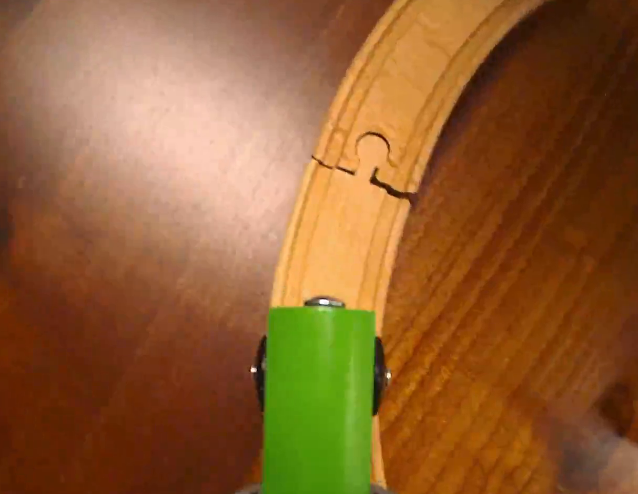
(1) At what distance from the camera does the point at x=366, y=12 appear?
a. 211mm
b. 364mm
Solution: a
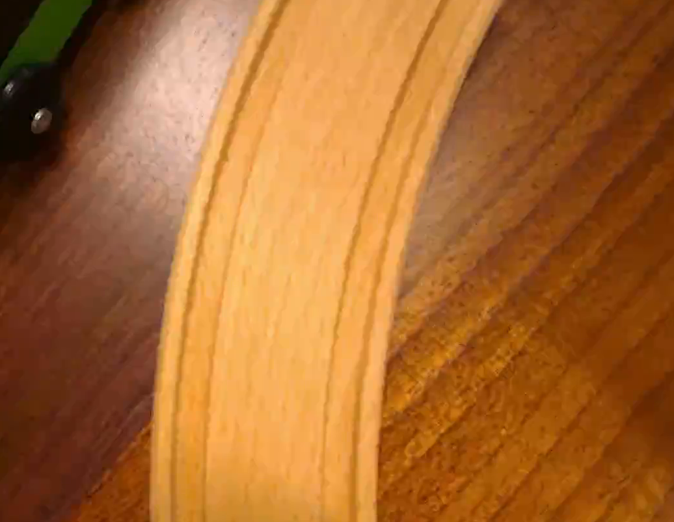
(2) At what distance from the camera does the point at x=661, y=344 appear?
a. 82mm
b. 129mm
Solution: b
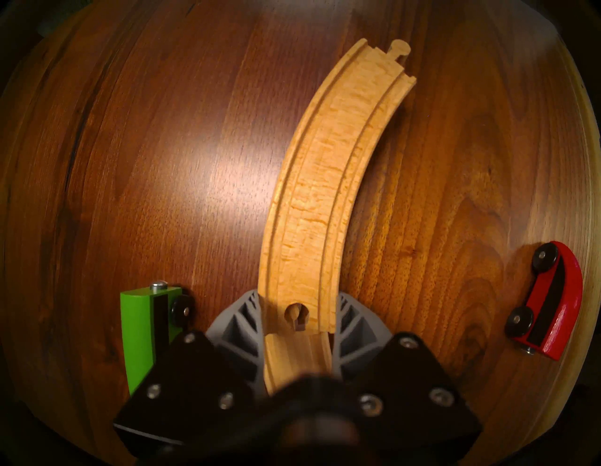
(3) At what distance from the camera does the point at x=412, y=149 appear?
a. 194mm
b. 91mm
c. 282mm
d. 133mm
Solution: d
